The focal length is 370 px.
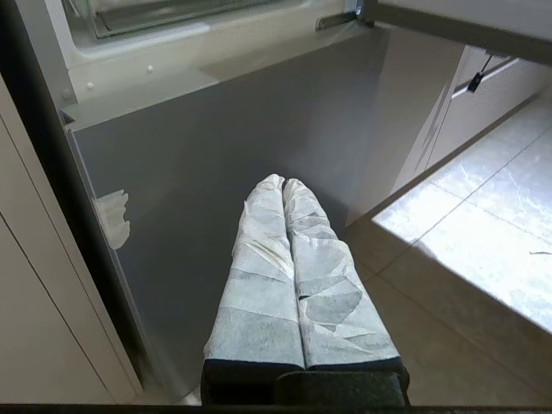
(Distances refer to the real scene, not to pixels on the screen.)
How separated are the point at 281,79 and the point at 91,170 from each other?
31.1 cm

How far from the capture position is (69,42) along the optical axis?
1.350 ft

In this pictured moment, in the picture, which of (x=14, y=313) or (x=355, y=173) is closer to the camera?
(x=14, y=313)

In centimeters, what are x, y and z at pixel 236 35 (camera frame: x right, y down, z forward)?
(-6.2, -25.8, 57.0)

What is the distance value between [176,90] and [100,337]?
0.525 meters

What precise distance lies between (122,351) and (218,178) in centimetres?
47.6

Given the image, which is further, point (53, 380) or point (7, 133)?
point (53, 380)

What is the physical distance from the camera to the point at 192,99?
486mm

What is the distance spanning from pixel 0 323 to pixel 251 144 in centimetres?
47.8

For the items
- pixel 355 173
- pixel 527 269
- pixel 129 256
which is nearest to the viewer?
pixel 129 256

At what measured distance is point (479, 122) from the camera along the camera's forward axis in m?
1.753

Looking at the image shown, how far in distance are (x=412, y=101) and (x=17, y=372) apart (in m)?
1.172

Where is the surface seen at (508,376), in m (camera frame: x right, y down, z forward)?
(0.622, 0.455, 1.057)

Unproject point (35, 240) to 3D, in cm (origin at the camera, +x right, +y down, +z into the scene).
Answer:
(-34.7, 4.7, 52.1)

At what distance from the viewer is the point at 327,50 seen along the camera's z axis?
62.8cm

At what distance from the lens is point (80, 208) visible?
0.505 metres

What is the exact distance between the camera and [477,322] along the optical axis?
117.5 cm

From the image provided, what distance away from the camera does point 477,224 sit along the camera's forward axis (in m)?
1.498

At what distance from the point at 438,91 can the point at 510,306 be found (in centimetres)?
71.0

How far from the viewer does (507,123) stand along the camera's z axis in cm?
208.0

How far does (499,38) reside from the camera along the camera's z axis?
0.559 metres

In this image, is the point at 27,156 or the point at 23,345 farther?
the point at 23,345

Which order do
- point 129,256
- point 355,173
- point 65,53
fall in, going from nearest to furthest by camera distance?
point 65,53 < point 129,256 < point 355,173
